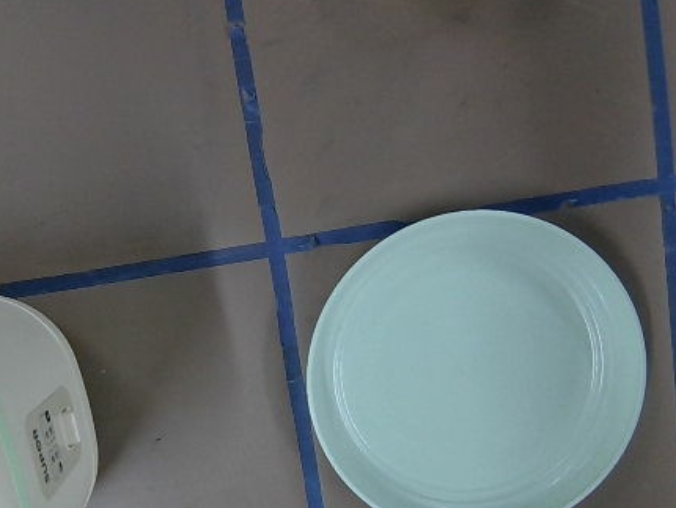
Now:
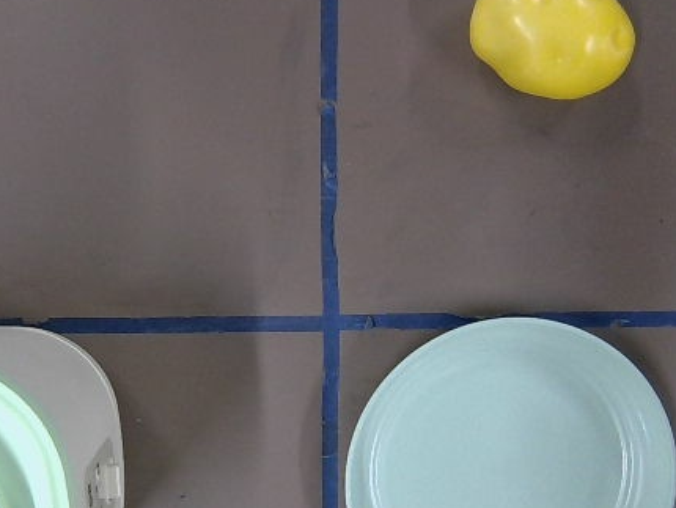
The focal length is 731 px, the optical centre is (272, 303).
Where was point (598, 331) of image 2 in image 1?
[547, 214]
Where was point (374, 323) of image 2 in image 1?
[318, 241]
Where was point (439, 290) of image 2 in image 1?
[378, 198]
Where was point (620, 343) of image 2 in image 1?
[571, 224]
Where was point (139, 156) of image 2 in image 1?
[58, 110]
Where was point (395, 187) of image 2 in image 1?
[318, 101]
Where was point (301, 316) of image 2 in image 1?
[244, 246]
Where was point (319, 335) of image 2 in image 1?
[266, 262]
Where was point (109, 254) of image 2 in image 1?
[46, 212]
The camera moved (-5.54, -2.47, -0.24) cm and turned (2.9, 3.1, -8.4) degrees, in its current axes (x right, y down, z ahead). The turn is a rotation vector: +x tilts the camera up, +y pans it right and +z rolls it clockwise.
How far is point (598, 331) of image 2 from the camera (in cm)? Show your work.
Same point in image 1: (547, 214)
Lens distortion: small
Without the rotation = (547, 214) rotated by (-2.9, -3.1, 8.4) degrees = (509, 290)
Parallax in x = 509 − 598 = -89 px
Pixels from centre = 509 − 272 = 237 px
Depth = (focal length × move right − pixels from centre × move ahead) / parallax = (731 × (-5.54) − 237 × (-0.24)) / (-89) = (-4049.74 − (-56.88)) / (-89) = -3992.86 / (-89) = 44.9 cm
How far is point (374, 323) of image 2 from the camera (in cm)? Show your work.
Same point in image 1: (318, 241)
Lens distortion: small
Without the rotation = (318, 241) rotated by (-2.9, -3.1, 8.4) degrees = (284, 283)
Parallax in x = 284 − 374 = -90 px
Pixels from centre = 284 − 272 = 12 px
Depth = (focal length × move right − pixels from centre × move ahead) / parallax = (731 × (-5.54) − 12 × (-0.24)) / (-90) = (-4049.74 − (-2.88)) / (-90) = -4046.86 / (-90) = 45.0 cm
